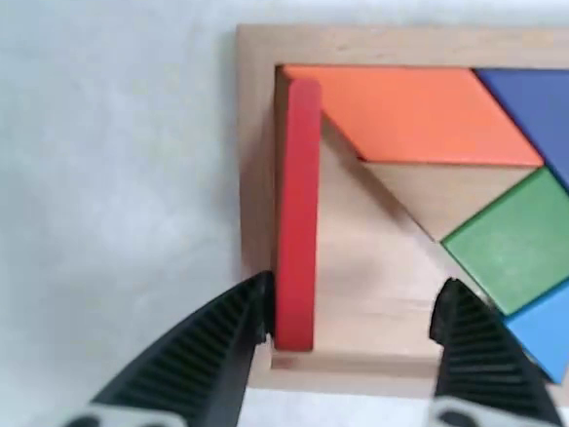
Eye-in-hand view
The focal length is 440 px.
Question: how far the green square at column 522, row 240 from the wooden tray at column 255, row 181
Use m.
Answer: around 0.080 m

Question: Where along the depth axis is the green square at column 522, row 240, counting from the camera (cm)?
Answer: around 12.7 cm

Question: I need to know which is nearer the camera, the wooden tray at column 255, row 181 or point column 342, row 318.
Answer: the wooden tray at column 255, row 181

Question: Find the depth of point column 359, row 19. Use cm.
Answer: around 11.8 cm

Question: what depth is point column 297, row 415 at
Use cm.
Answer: around 17.3 cm

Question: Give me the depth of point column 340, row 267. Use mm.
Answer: around 145 mm

